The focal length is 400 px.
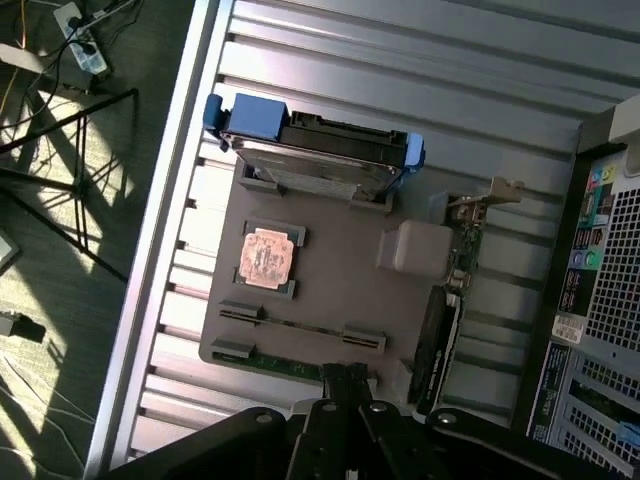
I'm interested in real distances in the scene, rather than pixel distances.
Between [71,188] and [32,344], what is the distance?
515 mm

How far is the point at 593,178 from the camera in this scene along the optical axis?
32.7cm

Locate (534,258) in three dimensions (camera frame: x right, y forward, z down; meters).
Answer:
(0.195, 0.353, 0.012)

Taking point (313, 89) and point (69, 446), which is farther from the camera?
point (69, 446)

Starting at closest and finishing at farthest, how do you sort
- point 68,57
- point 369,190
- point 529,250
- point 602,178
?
point 369,190
point 602,178
point 529,250
point 68,57

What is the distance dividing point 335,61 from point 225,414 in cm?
34.1

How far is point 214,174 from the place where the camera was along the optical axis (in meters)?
0.36

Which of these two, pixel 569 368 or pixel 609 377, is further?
pixel 569 368

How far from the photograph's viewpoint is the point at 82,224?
1196 millimetres

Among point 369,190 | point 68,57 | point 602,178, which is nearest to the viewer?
point 369,190

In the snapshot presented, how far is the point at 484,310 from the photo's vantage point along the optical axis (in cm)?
35.5

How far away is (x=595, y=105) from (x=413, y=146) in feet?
0.88

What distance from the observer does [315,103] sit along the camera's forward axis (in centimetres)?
36.1

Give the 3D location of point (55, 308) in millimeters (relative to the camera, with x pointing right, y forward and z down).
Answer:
(-825, 1221, 199)

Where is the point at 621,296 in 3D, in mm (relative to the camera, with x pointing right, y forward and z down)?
(210, 270, 36)

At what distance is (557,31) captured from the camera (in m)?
0.35

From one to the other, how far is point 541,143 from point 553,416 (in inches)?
9.43

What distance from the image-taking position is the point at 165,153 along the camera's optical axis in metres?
0.37

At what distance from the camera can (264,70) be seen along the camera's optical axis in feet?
1.19

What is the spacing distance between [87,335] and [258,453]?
1.34 m

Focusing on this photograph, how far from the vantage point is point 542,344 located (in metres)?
0.34

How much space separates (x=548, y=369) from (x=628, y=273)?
0.366 feet

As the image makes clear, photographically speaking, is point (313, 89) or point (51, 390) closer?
point (313, 89)
